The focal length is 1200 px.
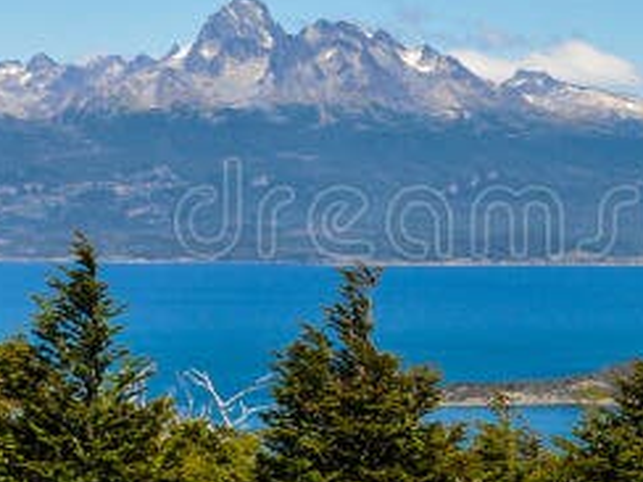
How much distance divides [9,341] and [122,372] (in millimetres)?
7471

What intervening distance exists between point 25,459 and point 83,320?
5027mm

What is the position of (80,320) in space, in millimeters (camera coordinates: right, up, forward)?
(-8151, -2746, 45119)

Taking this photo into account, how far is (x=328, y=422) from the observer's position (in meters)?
45.7

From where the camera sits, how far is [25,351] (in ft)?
151

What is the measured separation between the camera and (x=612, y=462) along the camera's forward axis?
4768cm

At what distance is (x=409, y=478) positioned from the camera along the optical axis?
4457 centimetres

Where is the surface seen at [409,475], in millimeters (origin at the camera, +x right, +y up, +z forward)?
(3397, -8641, 44757)

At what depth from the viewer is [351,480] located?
146 feet

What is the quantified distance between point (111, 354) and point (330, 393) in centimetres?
802

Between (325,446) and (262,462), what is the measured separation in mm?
2700

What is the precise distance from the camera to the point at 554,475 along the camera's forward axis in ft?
177

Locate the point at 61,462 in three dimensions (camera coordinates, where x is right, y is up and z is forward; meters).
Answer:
(-8.42, -7.46, 43.70)

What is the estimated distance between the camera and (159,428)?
4537 cm

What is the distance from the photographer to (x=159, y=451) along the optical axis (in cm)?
4545

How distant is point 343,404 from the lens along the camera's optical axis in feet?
150
